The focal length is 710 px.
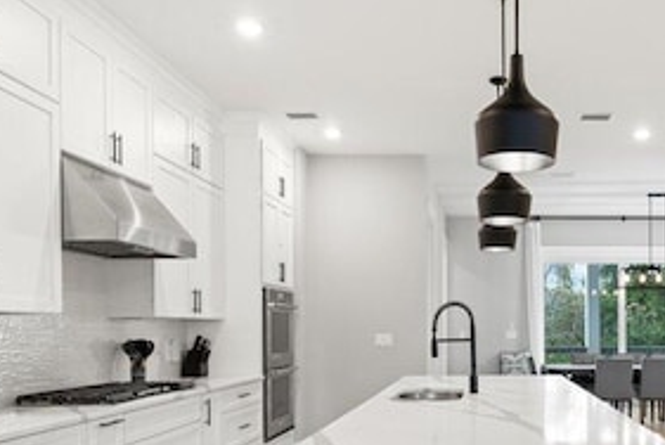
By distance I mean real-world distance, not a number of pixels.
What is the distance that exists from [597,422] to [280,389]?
12.5 feet

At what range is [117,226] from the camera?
3636 millimetres

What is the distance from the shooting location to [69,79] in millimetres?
3812

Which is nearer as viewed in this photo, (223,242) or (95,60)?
(95,60)

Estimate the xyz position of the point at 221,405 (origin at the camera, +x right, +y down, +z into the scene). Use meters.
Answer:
(-0.67, 1.16, 4.61)

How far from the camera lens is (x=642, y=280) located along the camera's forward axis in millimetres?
9839

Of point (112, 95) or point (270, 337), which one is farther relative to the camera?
point (270, 337)

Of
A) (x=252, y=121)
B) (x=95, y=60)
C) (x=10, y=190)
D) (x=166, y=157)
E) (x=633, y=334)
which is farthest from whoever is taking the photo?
(x=633, y=334)

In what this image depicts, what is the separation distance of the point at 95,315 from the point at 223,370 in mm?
1387

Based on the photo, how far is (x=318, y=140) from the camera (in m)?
6.44

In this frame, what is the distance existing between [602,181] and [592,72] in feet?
12.0

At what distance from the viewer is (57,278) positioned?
3578 millimetres

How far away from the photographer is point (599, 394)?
7.39 metres

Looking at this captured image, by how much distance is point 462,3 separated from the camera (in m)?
3.63

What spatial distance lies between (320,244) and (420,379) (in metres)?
2.78

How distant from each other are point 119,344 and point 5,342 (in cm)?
92

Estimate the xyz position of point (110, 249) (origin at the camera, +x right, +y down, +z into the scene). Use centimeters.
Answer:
(-110, 17, 405)

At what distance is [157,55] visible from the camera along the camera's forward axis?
15.4 ft

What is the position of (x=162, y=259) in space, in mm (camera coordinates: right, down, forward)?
(-976, 248, 4633)

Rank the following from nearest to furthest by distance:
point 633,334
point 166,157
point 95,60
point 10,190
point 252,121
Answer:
point 10,190
point 95,60
point 166,157
point 252,121
point 633,334

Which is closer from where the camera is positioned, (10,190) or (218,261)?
(10,190)

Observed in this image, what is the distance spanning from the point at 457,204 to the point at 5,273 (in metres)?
7.09

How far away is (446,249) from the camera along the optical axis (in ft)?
33.5
